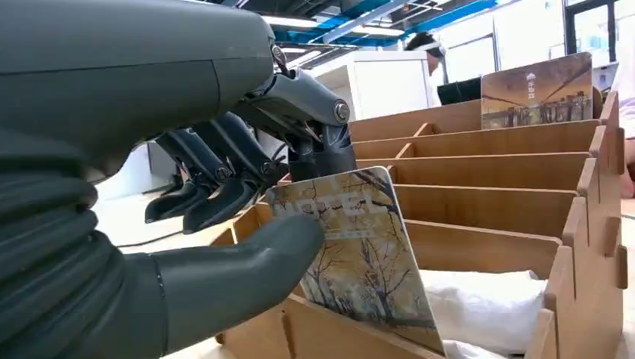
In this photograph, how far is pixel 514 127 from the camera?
0.189 m

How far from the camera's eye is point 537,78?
199mm

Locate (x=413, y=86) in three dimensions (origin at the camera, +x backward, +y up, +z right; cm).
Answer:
(-58.8, 17.0, 17.4)

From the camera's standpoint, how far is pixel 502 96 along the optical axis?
0.706 feet

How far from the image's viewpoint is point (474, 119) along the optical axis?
233 millimetres

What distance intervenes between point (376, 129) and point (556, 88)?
136 mm

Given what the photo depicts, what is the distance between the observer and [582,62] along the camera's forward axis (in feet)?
0.598

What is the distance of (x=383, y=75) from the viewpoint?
0.546 metres

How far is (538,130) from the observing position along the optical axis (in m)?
0.179

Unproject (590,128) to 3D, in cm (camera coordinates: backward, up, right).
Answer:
(-16.2, 2.6, 14.0)

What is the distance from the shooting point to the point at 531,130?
0.597 feet

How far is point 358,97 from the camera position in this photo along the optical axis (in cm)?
52.3

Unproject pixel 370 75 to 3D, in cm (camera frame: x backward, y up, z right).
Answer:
(-53.1, 17.0, 8.7)
